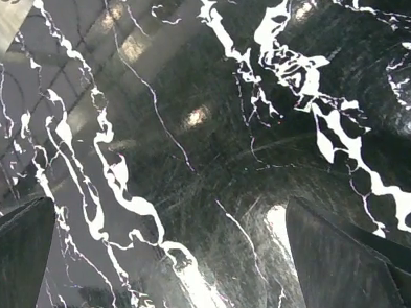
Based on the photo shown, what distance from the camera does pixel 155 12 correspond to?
0.824 ft

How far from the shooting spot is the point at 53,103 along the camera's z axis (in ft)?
1.006

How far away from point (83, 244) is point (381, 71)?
232 mm

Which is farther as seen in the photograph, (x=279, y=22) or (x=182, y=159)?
(x=182, y=159)

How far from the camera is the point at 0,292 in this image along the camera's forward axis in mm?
100

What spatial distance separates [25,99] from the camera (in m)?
0.324

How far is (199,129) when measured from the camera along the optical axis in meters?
0.245

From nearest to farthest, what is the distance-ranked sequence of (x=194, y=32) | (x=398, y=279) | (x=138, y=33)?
(x=398, y=279)
(x=194, y=32)
(x=138, y=33)

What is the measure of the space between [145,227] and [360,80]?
6.27 inches

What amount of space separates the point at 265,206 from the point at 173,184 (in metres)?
0.062

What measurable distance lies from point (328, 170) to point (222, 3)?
0.353 ft

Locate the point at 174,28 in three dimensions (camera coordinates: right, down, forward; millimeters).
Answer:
(-19, -75, 245)

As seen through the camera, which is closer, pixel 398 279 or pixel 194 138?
pixel 398 279

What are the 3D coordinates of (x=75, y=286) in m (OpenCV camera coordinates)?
(-0.103, 0.105, 0.316)

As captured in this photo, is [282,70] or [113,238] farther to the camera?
[113,238]

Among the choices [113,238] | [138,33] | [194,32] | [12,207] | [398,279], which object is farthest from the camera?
[12,207]

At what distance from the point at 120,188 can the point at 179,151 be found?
0.057m

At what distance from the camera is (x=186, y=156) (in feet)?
0.823

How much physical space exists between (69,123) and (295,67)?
0.173 m

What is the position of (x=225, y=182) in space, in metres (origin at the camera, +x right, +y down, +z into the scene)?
(0.011, 0.016, 0.239)

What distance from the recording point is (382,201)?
0.651ft

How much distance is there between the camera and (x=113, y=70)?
27.3cm

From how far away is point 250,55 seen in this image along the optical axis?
0.734 feet
